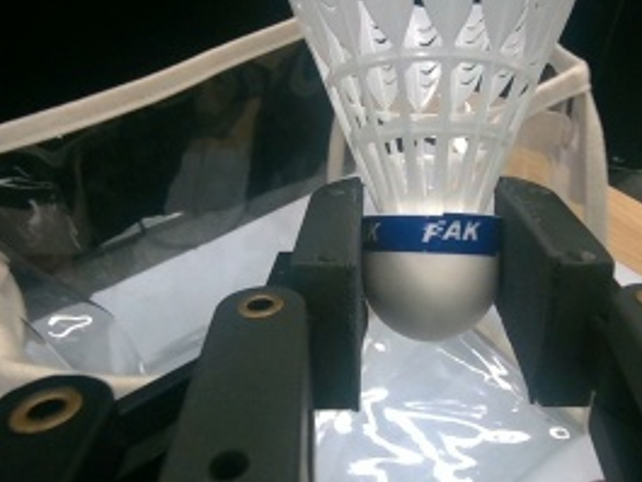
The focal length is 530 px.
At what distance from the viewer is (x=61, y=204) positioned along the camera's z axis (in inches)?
10.52

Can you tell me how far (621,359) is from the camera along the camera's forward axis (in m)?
0.07

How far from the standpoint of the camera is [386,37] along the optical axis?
0.287ft

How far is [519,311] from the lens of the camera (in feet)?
0.28

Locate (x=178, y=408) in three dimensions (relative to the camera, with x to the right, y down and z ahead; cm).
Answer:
(-1.9, 2.3, 7.4)

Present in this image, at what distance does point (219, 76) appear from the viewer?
0.26 m

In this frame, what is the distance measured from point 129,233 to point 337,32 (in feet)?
0.77

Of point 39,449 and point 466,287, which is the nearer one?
point 39,449

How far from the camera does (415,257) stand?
9.3 centimetres

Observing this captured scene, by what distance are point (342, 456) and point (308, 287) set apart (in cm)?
25.0

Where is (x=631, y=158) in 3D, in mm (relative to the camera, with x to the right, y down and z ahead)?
(893, -238, 1409)

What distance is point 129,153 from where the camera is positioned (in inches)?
10.28

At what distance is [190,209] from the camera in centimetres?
31.2

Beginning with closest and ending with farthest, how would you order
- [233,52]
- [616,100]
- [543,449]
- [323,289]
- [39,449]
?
[39,449]
[323,289]
[233,52]
[543,449]
[616,100]

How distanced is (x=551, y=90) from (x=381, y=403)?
0.21 meters

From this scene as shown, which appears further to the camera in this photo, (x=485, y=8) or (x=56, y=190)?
(x=56, y=190)

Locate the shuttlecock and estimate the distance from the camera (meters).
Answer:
(430, 127), 0.092 meters

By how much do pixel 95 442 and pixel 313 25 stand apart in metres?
0.07
